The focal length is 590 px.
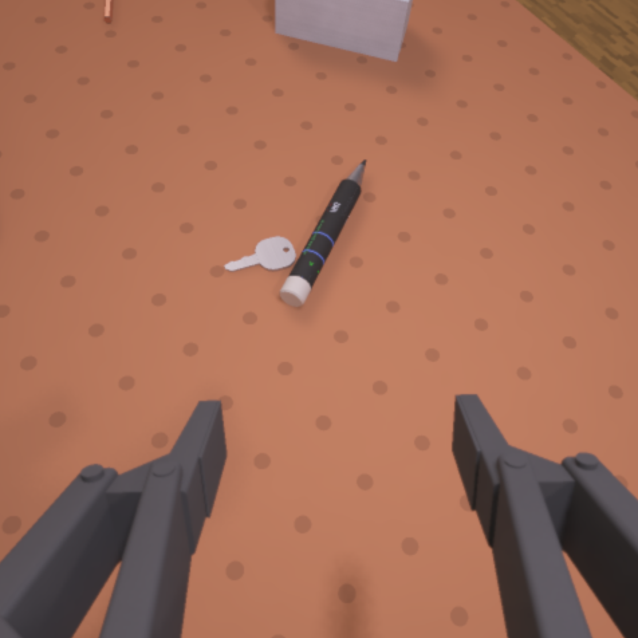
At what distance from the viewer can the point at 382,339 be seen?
0.349 metres

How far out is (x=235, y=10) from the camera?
492mm

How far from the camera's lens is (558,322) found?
14.25 inches

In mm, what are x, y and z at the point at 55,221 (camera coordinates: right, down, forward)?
(-163, -60, 377)

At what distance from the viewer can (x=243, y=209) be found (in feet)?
1.282

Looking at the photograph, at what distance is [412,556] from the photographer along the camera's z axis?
288 millimetres

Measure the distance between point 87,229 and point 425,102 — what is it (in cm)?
26.0

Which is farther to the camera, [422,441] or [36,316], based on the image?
[36,316]

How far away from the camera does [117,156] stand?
0.407 m

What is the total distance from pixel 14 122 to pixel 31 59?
0.064m

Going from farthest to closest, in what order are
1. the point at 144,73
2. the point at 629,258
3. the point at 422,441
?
the point at 144,73
the point at 629,258
the point at 422,441

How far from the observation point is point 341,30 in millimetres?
464

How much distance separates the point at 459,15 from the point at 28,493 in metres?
0.482

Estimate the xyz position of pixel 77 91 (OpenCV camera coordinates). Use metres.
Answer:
(-0.171, -0.161, 0.434)

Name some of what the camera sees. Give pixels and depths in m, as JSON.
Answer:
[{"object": "block", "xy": [346, 6], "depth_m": 0.447}, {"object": "marker", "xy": [323, 239], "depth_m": 0.364}]

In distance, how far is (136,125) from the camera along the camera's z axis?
422 millimetres

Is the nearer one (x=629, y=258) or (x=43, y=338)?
(x=43, y=338)
